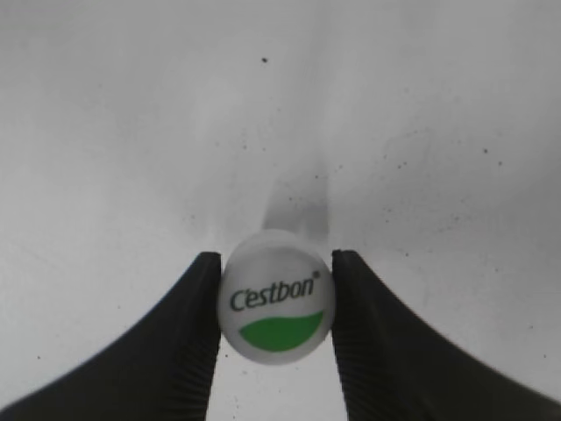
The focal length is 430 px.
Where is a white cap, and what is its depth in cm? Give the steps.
Location: (276, 299)
Endpoints: (276, 229), (276, 364)
Size in the image = 364 - 229 = 135 px
Physical size ≈ 3.4 cm
Depth = focal length * physical size / size in the image = 430 * 3.4 / 135 = 10.8 cm
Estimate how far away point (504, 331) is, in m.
0.129
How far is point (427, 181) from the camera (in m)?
0.118
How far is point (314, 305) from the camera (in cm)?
10.4
